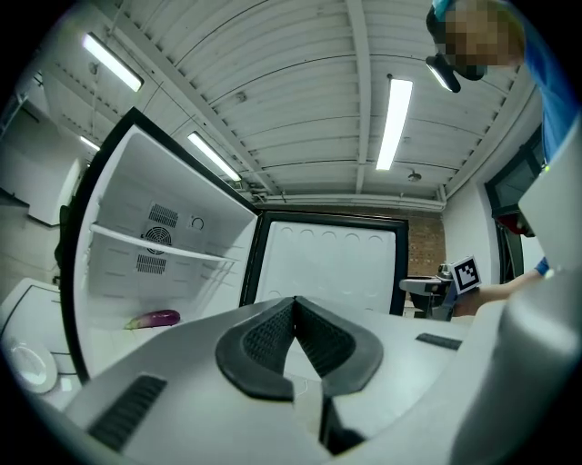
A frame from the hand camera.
farther from camera (pixel <285, 167> vs pixel <363, 117>):
pixel <285, 167>
3D dist pixel <243, 148> to pixel <348, 263>:
2.55 m
pixel <348, 263> depth from viewpoint:
0.32 m
farther one between pixel <418, 211> and pixel <245, 234>:
pixel <418, 211>
direct distance pixel <418, 211>–pixel <363, 117>:
2.36 m
pixel <285, 167> to pixel <245, 234> straight line:
2.45 m
